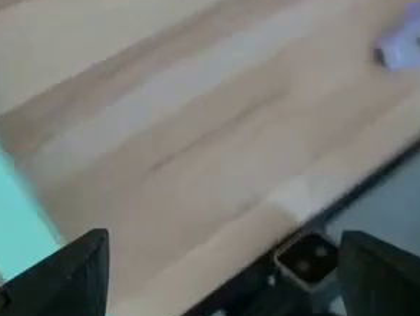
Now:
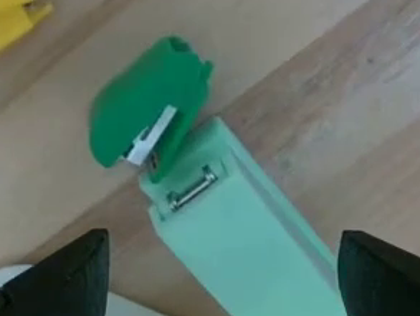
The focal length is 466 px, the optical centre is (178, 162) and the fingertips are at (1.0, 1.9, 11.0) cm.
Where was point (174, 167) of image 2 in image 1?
out of view
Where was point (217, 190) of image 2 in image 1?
out of view
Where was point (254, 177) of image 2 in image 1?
[4, 157]
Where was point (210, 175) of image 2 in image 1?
out of view
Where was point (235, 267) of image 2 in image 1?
out of view
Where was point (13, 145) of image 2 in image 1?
out of view
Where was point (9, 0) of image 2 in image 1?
out of view
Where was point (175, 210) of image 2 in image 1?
out of view
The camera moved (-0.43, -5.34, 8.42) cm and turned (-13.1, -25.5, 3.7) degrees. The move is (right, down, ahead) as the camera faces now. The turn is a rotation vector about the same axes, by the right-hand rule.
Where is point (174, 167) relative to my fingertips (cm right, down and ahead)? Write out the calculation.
In image 1: out of view, so can't triangulate
Depth: about 13.8 cm
Right of the camera = (x - centre x) * depth / focal length = (174 - 178) * 13.8 / 466 = -0.1 cm
Down from the camera = (y - centre y) * depth / focal length = (167 - 162) * 13.8 / 466 = 0.1 cm
Offset = (right, down, depth) - fingertips = (-0.1, 0.1, 13.8) - (1.0, 1.9, 11.0) = (-1.1, -1.8, 2.8) cm
Between the fingers? no
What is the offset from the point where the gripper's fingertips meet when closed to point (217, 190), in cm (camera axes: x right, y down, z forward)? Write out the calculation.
In image 1: out of view, so can't triangulate
Depth: about 12.0 cm
Right of the camera = (x - centre x) * depth / focal length = (217 - 178) * 12.0 / 466 = 1.0 cm
Down from the camera = (y - centre y) * depth / focal length = (190 - 162) * 12.0 / 466 = 0.7 cm
Offset = (right, down, depth) - fingertips = (1.0, 0.7, 12.0) - (1.0, 1.9, 11.0) = (0.0, -1.2, 1.0) cm
Between the fingers? maybe
